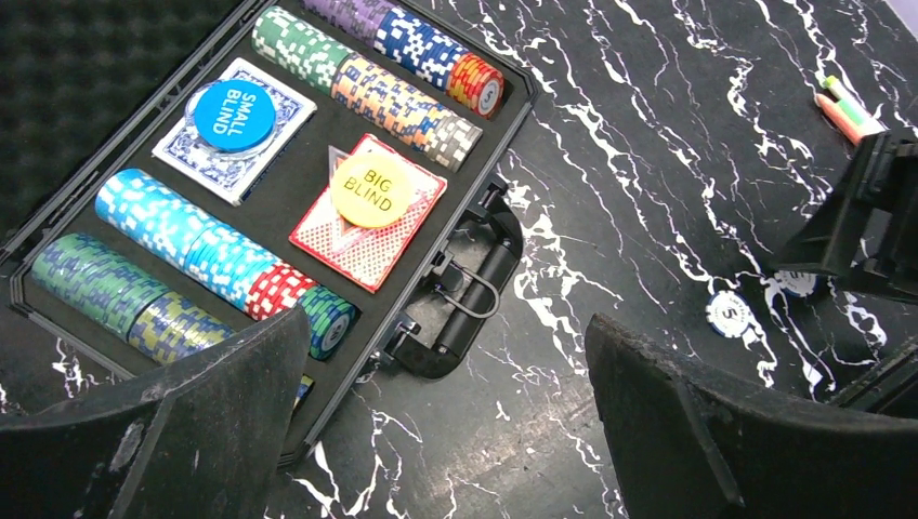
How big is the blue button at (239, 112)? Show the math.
Actual span ≈ 4.9 cm
Edges: (201, 133), (269, 96)
Span in the image = √((269 - 201)² + (133 - 96)²) = 77 px
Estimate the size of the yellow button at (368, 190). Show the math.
Actual span ≈ 5.1 cm
Edges: (331, 190), (414, 190)
Span in the image = 414 - 331 = 83 px
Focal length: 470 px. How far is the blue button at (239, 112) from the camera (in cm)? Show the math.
Distance = focal length × actual span / span in the image = 470 × 4.9 / 77 = 29.9 cm
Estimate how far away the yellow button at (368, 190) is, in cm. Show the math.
Distance = focal length × actual span / span in the image = 470 × 5.1 / 83 = 28.9 cm
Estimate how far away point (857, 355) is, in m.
0.40
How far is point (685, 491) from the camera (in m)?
0.09
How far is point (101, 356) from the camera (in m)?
0.27
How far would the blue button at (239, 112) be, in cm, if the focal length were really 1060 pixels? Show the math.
Distance = focal length × actual span / span in the image = 1060 × 4.9 / 77 = 67.5 cm
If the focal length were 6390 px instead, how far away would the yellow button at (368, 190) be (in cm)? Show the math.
Distance = focal length × actual span / span in the image = 6390 × 5.1 / 83 = 392.6 cm
